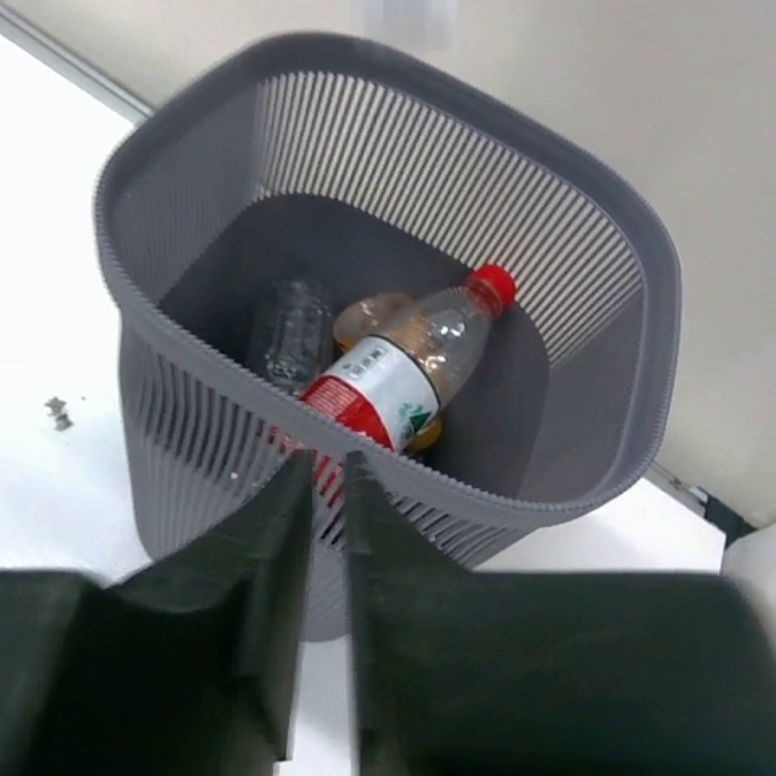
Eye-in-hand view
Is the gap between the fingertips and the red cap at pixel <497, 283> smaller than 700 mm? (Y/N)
Y

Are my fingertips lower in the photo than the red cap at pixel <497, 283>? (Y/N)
Y

